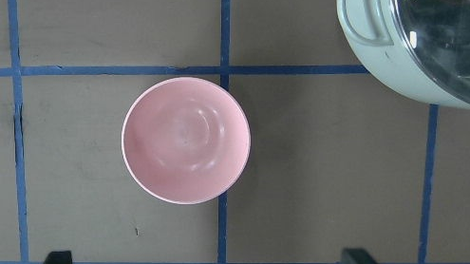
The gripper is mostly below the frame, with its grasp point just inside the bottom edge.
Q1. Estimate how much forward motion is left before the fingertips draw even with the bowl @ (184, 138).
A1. approx. 34.3 cm

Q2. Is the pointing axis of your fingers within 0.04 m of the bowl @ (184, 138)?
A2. yes

